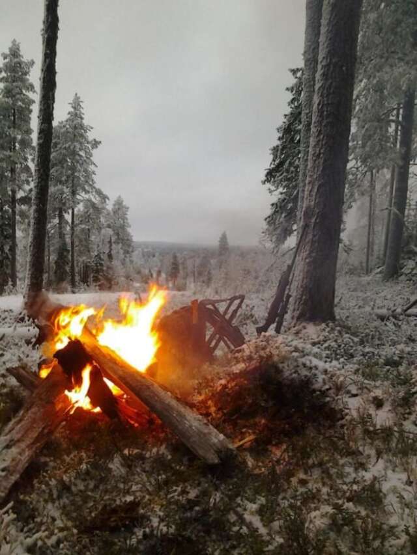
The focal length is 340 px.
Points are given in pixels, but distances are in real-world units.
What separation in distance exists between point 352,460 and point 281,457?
695 mm

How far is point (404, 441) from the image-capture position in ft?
11.2

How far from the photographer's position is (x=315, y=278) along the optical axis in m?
7.05

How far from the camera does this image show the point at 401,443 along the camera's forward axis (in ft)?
11.2

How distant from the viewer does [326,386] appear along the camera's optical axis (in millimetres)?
4371

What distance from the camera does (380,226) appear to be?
170 feet

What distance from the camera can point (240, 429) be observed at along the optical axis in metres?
4.02

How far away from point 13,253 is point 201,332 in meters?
18.0

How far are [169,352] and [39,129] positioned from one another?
26.9ft

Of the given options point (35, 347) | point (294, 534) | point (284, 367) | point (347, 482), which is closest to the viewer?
point (294, 534)

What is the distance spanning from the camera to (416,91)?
50.0 feet

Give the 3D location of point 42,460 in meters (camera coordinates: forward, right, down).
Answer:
(3.45, -1.70, 1.87)

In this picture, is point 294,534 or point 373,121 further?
point 373,121

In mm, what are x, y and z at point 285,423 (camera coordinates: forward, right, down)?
(3996, 913, 1727)

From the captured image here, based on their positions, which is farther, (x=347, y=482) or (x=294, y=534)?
(x=347, y=482)

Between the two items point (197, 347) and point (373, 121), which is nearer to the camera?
point (197, 347)

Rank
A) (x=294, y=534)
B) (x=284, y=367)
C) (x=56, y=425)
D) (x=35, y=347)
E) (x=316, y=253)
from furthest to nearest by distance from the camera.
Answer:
(x=316, y=253) → (x=35, y=347) → (x=284, y=367) → (x=56, y=425) → (x=294, y=534)

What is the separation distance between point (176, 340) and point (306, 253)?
10.9 ft

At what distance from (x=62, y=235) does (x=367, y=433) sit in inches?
1157

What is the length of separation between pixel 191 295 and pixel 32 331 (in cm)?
809

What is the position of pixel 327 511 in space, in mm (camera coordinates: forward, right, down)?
(2820, 993, 1953)

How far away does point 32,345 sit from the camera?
5.97 meters

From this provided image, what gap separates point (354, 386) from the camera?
446cm
